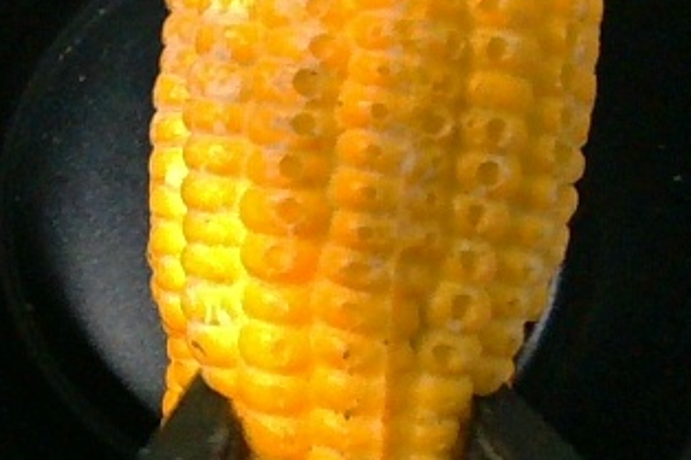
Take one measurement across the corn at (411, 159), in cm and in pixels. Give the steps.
Real size: about 4.4 cm
Edges: (153, 132), (578, 177)
Size in the image = sqrt((578 - 153)^2 + (177 - 132)^2) = 427 px
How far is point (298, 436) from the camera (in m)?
0.08
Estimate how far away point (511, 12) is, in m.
0.08
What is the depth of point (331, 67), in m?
0.08
